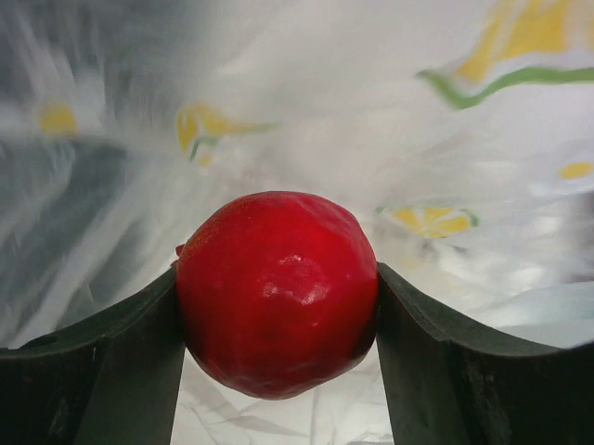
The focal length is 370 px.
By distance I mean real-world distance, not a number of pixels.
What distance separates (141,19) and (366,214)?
0.667 feet

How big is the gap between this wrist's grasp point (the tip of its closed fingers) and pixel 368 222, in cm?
12.7

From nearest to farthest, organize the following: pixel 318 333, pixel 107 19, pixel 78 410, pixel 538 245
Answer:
pixel 78 410 < pixel 318 333 < pixel 107 19 < pixel 538 245

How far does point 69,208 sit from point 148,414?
200mm

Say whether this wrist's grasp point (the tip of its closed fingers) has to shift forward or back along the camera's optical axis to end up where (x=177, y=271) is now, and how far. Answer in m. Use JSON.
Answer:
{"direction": "back", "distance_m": 0.027}

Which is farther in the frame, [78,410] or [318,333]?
[318,333]

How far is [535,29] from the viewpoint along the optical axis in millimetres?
262

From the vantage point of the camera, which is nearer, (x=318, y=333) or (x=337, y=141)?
(x=318, y=333)

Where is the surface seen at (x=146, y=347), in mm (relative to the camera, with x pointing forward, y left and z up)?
(98, 42, -33)

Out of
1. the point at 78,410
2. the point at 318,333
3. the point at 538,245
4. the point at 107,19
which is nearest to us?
the point at 78,410

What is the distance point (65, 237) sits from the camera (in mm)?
249

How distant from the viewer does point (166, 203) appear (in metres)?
0.252

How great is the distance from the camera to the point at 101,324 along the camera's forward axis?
0.289ft

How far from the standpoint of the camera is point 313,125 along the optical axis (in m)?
0.255

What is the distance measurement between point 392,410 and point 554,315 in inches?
8.85

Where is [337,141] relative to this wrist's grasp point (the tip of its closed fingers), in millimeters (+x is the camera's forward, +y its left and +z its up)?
(108, -33, 78)

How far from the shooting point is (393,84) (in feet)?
0.845

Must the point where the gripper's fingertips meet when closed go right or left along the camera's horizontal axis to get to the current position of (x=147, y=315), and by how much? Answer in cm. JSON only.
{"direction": "left", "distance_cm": 3.5}

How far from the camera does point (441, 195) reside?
26.4cm

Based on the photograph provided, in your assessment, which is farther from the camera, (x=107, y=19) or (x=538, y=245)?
(x=538, y=245)

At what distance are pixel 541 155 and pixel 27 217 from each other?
14.53 inches

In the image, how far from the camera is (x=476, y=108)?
0.861 ft

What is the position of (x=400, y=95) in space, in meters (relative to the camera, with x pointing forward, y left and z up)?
(0.258, -0.072, 0.092)

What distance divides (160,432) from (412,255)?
20.5 cm

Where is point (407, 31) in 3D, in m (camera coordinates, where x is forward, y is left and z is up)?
(0.256, -0.077, 0.137)

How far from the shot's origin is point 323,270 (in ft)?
0.350

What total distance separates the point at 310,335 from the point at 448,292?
19.8 cm
